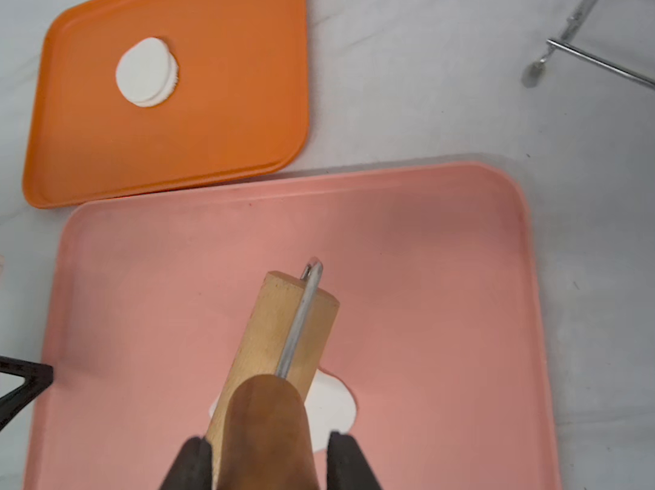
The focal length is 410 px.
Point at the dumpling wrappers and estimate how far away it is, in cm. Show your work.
Position in the image: (146, 72)
Edges: (120, 90), (174, 57)
Size in pixels = √((174 - 120)² + (90 - 57)²) = 63 px
Actual size ≈ 6.4 cm
Depth = focal length × actual size / size in pixels = 410 × 6.4 / 63 = 41.7 cm
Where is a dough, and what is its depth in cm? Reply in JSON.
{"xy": [335, 406], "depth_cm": 27.1}
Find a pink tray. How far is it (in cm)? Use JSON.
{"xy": [428, 271], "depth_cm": 27.1}
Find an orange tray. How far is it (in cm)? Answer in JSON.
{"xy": [238, 21], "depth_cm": 38.5}
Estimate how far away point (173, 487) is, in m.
0.065
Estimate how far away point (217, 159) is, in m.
0.355
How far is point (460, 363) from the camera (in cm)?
25.1
